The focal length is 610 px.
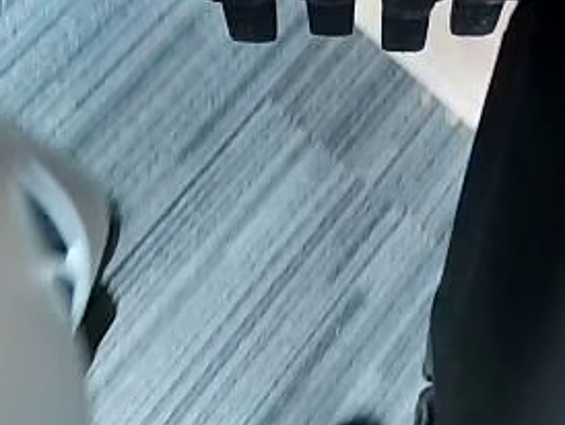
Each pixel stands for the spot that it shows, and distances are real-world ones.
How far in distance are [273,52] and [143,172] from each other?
0.165 m

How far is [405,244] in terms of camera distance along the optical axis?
61.8cm

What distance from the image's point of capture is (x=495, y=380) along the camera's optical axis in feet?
0.181

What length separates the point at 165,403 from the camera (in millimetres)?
587

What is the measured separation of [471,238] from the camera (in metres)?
0.058

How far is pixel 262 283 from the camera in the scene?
0.598 metres

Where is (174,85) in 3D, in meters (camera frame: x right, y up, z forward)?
(-0.099, 0.119, 0.580)

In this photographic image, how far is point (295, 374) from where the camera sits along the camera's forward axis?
1.983 ft

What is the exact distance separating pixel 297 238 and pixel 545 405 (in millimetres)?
550

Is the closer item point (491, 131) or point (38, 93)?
point (491, 131)

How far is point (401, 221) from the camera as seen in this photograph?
617 millimetres

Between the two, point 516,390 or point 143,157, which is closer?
point 516,390

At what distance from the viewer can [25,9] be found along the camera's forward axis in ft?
1.830

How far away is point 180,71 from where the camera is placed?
0.580 m

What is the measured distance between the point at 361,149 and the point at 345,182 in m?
0.037

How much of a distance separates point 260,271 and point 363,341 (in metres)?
0.124

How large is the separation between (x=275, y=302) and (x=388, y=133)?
0.656 feet

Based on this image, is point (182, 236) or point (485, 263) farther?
point (182, 236)

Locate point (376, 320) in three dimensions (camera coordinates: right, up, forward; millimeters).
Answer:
(94, -106, 615)

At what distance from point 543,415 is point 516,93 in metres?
0.028

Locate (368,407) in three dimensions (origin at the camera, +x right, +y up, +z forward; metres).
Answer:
(0.085, -0.187, 0.615)
